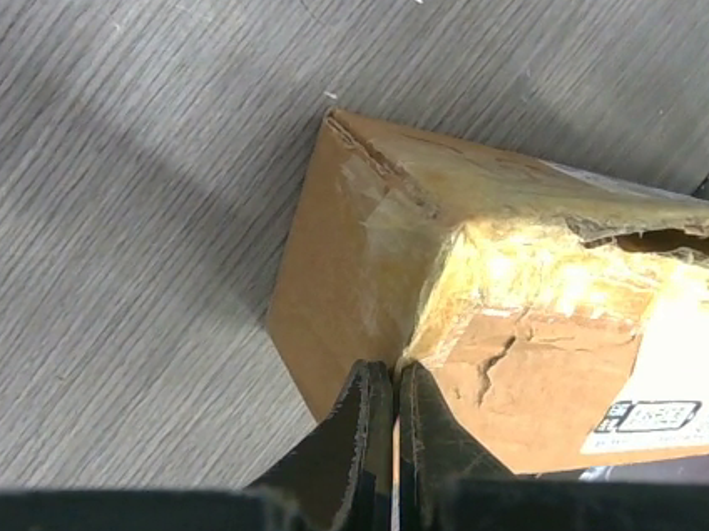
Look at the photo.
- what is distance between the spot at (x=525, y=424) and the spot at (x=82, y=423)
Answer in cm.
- 12.6 cm
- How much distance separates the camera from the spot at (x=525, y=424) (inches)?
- 6.4 in
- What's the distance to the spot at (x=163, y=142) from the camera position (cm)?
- 16.6 cm
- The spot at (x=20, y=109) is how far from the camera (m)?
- 0.148 m
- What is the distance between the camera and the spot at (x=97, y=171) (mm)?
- 162 mm
